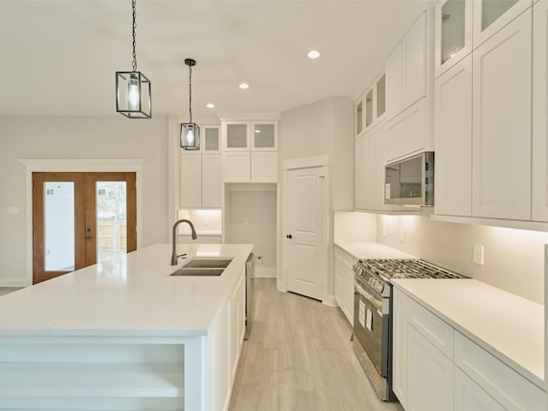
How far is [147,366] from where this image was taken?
4.41 ft

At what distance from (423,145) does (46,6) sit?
3.13m

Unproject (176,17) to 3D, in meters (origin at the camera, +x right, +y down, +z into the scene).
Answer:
(-0.82, -1.58, 2.38)

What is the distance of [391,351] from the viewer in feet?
6.64

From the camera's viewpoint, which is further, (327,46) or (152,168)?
(152,168)

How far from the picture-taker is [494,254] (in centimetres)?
182

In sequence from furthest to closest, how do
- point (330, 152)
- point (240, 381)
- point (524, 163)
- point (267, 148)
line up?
point (267, 148), point (330, 152), point (240, 381), point (524, 163)

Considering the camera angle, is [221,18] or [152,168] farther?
[152,168]

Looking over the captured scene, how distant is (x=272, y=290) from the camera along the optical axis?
187 inches

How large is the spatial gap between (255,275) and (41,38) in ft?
14.8

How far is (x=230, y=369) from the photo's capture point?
1.95 metres

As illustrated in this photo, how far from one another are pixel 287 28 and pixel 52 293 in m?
2.65

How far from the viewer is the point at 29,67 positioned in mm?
3268

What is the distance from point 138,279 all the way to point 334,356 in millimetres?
1948

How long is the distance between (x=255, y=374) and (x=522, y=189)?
7.50ft

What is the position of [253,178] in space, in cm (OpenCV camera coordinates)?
(-35, -47, 491)

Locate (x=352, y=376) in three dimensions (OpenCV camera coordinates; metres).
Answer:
(0.66, 1.45, 2.39)

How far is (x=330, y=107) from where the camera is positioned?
4071mm

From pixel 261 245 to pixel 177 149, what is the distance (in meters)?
2.40

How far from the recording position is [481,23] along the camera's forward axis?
155 cm

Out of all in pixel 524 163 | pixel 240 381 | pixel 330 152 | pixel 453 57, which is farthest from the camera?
pixel 330 152

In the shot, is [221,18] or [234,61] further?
[234,61]

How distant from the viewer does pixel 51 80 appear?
11.8 ft
